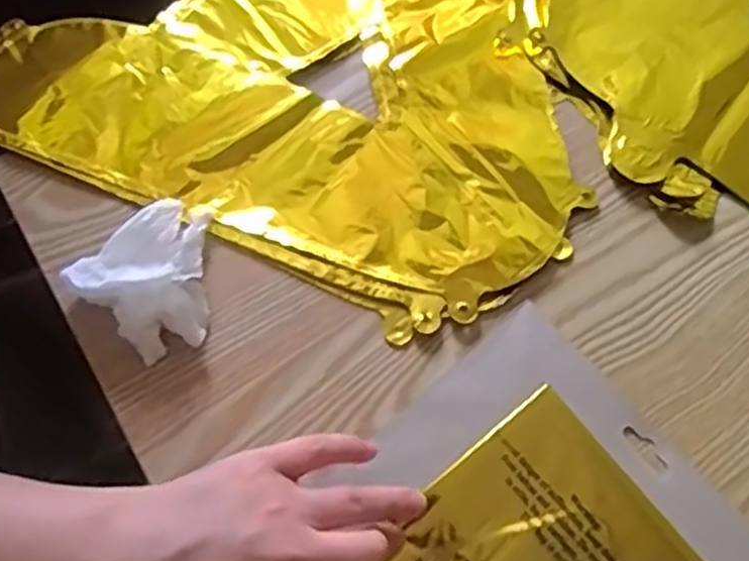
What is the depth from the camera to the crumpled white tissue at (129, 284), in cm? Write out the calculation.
Opposite edges: (150, 203), (149, 366)
True size parallel to the image plane: about 8.7 cm
Size in the image = sqrt((150 - 149)^2 + (366 - 203)^2) = 163 px
Focal length: about 770 px
Distance from the camera = focal length * true size / size in the image = 770 * 8.7 / 163 = 41.1 cm
